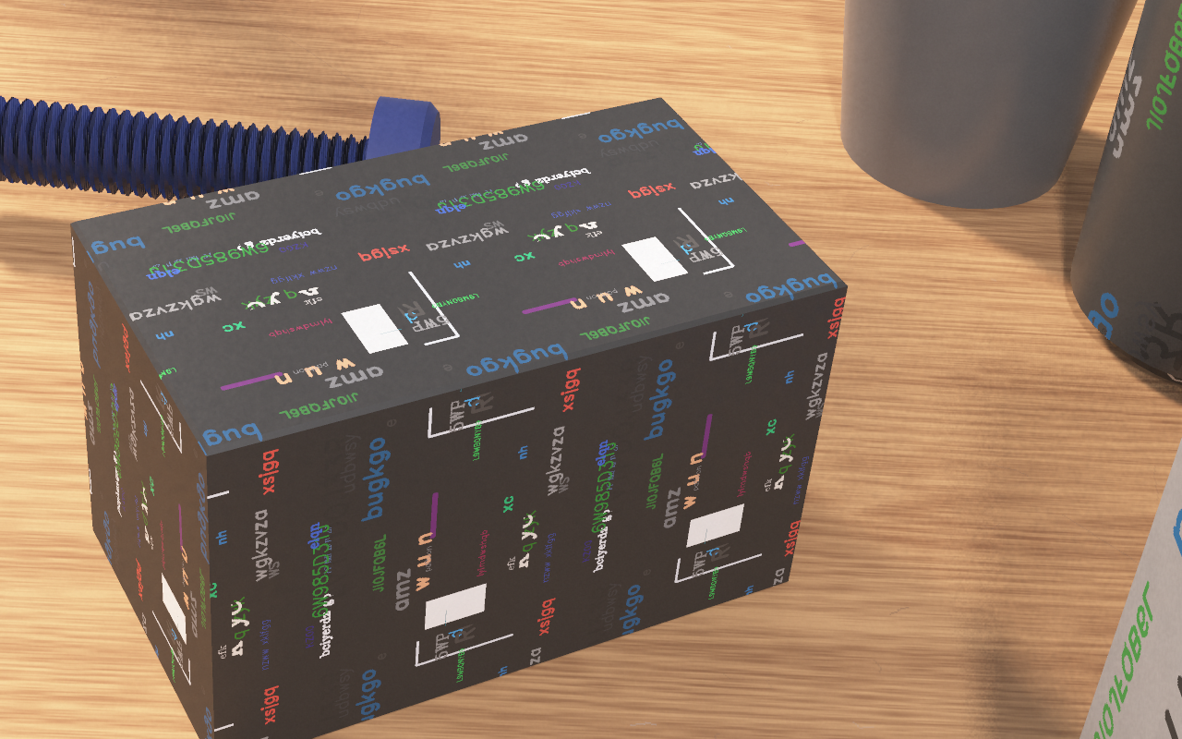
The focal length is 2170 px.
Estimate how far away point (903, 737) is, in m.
0.400
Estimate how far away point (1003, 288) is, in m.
0.515
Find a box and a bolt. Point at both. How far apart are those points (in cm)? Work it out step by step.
Box: pixel (445, 412), depth ≈ 35.3 cm
Bolt: pixel (185, 148), depth ≈ 48.5 cm
Offset in the image plane ≈ 8.8 cm
Depth offset = 48.5 - 35.3 = 13.2 cm
Straight-line distance = √(offset in the image plane² + depth offset²) = √(8.8² + 13.2²) = 15.9 cm
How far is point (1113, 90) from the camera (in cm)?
59.2
